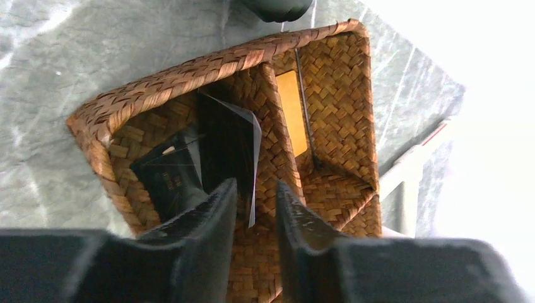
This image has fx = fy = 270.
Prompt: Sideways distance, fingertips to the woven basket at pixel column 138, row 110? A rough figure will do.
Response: Left 5 cm.

